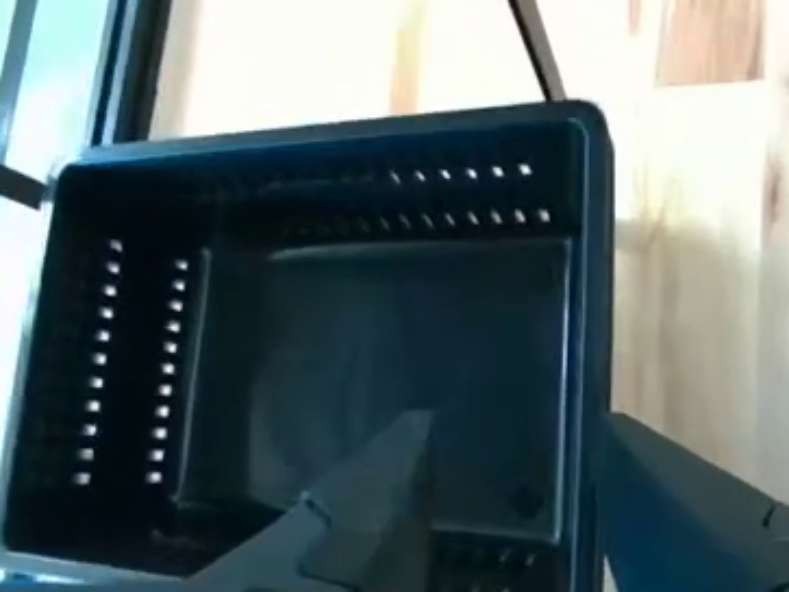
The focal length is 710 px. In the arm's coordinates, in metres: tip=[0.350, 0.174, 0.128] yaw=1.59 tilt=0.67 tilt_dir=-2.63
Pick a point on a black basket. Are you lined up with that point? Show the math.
Black basket: pixel (374, 340)
Where the gripper would land if it went straight down: (644, 468)
Gap right in the picture ≈ -0.083 m
Gap up in the picture ≈ 0.044 m
Picture right, in the arm's axes = (cos(yaw), sin(yaw)) = (cos(1.59), sin(1.59)) = (-0.019, 1.000)
Picture up, in the arm's axes = (-sin(yaw), cos(yaw)) = (-1.000, -0.019)
Move = gap right × picture right + gap up × picture up = -0.083 × (-0.019, 1.000) + 0.044 × (-1.000, -0.019) = (-0.042, -0.084) m
New position = tip + move = (0.350, 0.174) + (-0.042, -0.084) = (0.308, 0.090) m
Distance to move = √((-0.042)² + (-0.084)²) = 0.094 m
Lined up (within 0.02 m)? 0.094 ≥ 0.02, so no
